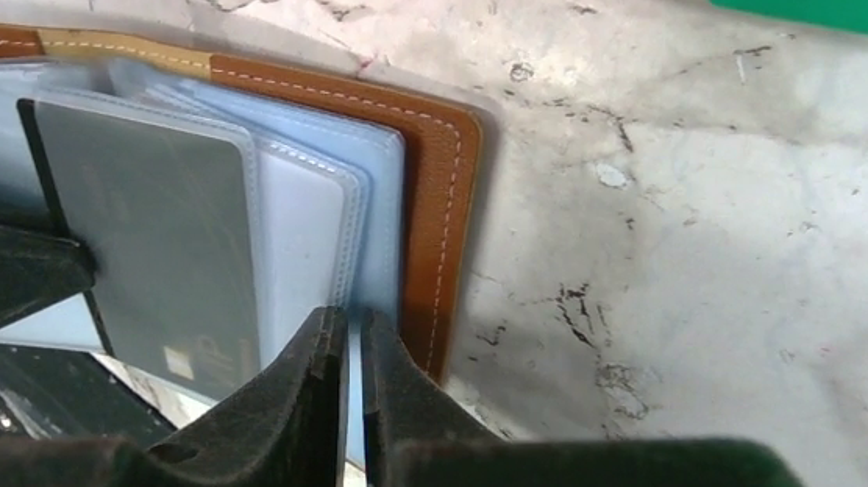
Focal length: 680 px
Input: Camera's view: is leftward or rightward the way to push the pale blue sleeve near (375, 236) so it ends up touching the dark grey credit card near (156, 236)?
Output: Leftward
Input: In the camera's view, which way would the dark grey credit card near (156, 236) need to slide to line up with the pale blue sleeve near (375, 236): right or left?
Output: Right
